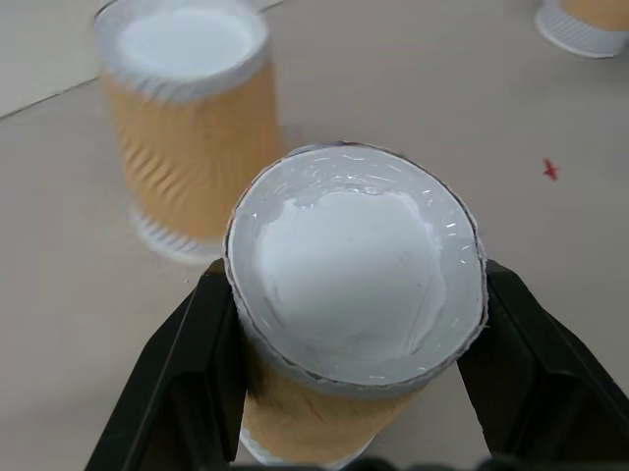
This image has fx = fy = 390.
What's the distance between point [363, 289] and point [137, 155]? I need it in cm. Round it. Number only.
11
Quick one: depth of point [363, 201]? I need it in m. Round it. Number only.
0.08
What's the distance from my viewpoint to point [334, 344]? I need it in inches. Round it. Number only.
3
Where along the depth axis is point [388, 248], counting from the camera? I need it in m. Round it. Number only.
0.08
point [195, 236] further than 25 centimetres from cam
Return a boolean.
false
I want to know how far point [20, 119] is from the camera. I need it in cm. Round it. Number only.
22
